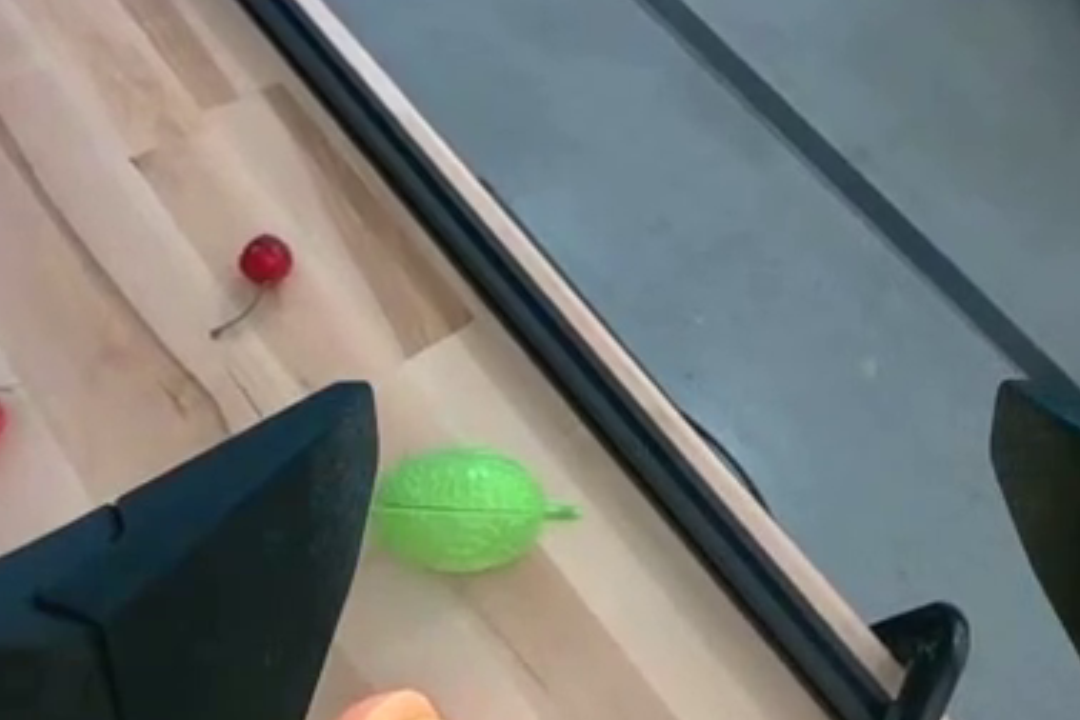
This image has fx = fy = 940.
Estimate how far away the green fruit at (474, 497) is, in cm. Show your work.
True size ≈ 4.6 cm
Edges: (474, 450), (474, 570)
Apparent size = 570 - 450 = 120 px
Depth = focal length · true size / apparent size = 940 · 4.6 / 120 = 36.0 cm
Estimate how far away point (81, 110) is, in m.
0.46
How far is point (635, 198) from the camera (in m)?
1.64
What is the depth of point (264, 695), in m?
0.08
